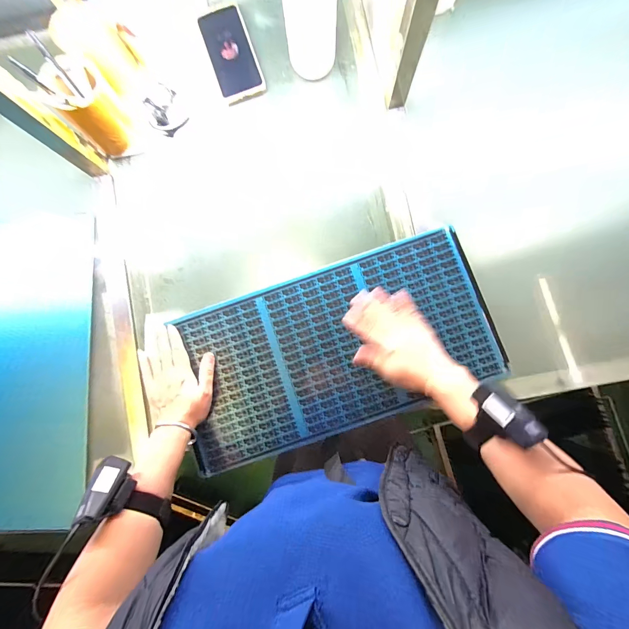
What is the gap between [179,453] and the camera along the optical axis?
41.4 centimetres

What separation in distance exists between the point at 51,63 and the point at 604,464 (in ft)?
5.308

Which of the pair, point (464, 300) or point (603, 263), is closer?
point (464, 300)

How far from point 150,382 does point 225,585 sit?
13.21 inches

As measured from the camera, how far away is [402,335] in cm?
43.2

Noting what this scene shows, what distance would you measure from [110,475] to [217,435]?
0.150 m

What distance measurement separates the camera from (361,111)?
1.707 ft

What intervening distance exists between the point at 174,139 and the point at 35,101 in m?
0.178

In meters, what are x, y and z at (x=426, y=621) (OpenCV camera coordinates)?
(0.058, 0.160, 0.157)

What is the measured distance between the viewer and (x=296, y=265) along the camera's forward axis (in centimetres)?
59.8

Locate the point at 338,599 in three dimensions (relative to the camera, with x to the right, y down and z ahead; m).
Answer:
(0.014, 0.167, 0.176)

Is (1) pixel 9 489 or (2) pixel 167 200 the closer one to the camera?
(2) pixel 167 200

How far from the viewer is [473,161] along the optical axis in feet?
3.132

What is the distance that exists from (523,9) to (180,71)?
1252 mm

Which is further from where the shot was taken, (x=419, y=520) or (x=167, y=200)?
(x=167, y=200)

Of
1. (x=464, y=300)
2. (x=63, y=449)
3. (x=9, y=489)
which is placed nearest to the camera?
(x=464, y=300)

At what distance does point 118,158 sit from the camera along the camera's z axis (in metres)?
0.522

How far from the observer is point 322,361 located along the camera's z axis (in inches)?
18.56

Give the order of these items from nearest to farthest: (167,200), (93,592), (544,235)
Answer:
1. (93,592)
2. (167,200)
3. (544,235)

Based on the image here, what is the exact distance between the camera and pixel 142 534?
1.132ft

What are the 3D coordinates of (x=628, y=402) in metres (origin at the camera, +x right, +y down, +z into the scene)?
(1.204, 0.338, 1.153)

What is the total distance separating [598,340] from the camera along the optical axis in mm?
873

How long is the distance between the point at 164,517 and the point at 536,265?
3.791ft
